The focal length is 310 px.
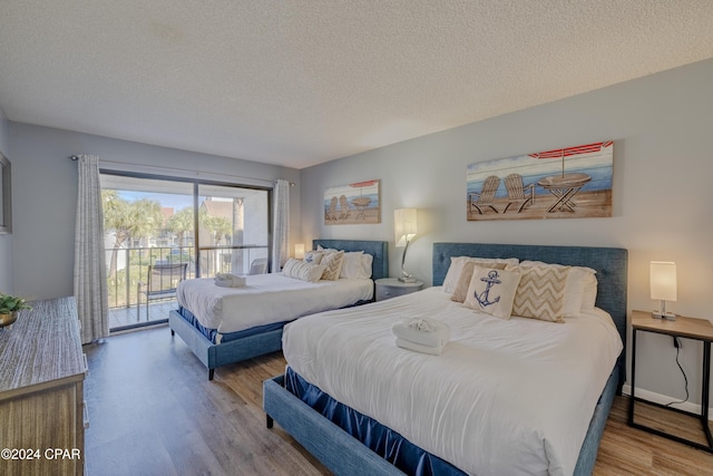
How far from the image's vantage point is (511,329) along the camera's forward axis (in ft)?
6.39

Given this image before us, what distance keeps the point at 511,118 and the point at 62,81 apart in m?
3.94

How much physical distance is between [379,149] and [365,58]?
2.26 meters

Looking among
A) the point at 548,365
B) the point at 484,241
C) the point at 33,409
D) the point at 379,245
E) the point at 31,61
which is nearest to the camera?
the point at 33,409

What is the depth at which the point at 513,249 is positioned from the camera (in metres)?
2.98

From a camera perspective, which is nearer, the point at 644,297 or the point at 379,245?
the point at 644,297

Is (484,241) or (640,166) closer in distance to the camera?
(640,166)

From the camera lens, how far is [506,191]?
3.07 meters

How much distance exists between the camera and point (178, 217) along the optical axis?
4.68 meters

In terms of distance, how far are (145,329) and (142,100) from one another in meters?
3.02

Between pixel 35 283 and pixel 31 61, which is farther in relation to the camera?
pixel 35 283

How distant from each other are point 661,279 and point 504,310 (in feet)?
3.57

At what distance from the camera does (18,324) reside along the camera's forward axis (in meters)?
1.72

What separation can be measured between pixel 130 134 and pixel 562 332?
4767 mm

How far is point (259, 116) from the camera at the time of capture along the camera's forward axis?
10.4 ft

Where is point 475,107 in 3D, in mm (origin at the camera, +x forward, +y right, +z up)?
(2945, 1137, 1249)

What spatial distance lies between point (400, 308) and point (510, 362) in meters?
1.11

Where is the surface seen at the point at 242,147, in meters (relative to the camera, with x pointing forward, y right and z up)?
(4.34, -1.61, 1.27)

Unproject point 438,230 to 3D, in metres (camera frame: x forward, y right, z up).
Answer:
(3.68, 0.98, 0.09)

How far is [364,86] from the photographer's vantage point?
251 cm

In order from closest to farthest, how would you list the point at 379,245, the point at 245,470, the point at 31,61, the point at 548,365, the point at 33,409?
the point at 33,409 → the point at 548,365 → the point at 245,470 → the point at 31,61 → the point at 379,245

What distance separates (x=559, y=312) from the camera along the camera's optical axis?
212cm

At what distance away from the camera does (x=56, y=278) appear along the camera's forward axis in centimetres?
359
